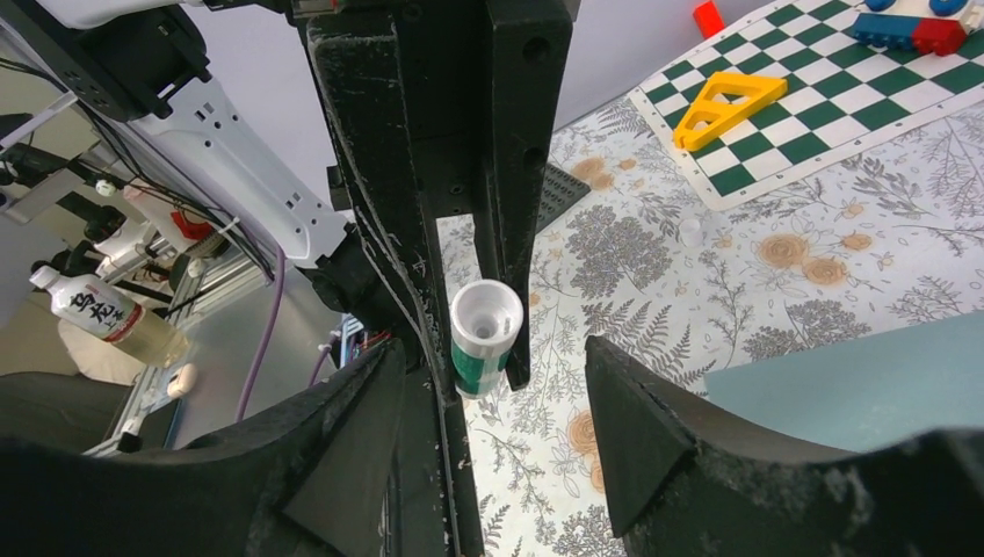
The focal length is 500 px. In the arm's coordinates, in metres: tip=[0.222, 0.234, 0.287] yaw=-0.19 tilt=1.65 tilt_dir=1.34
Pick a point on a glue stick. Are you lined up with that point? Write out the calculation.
Glue stick: at (486, 306)
Spot straight below the gripper: (494, 345)
Gap right in the picture ≈ 0.005 m
Gap up in the picture ≈ 0.003 m
Picture right, in the arm's axes = (cos(yaw), sin(yaw)) = (cos(-0.19), sin(-0.19)) = (0.982, -0.189)
Picture up, in the arm's axes = (-sin(yaw), cos(yaw)) = (0.189, 0.982)
Move = gap right × picture right + gap up × picture up = 0.005 × (0.982, -0.189) + 0.003 × (0.189, 0.982) = (0.005, 0.002) m
New position = tip + move = (0.222, 0.234) + (0.005, 0.002) = (0.227, 0.236) m
Length of the move = √(0.005² + 0.002²) = 0.005 m
Lined up (within 0.02 m)? 0.005 < 0.02, so yes
